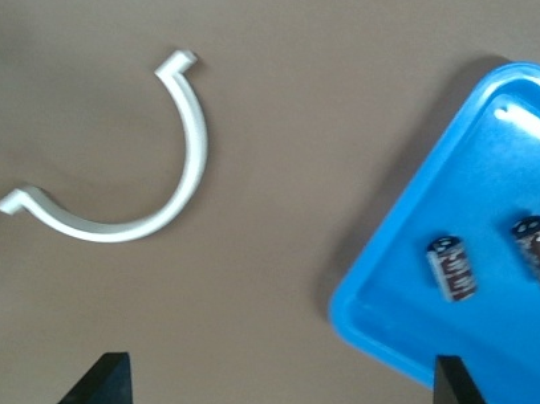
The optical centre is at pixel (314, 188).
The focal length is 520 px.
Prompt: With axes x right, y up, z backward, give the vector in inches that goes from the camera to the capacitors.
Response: 4.2, -2.5, -16.1

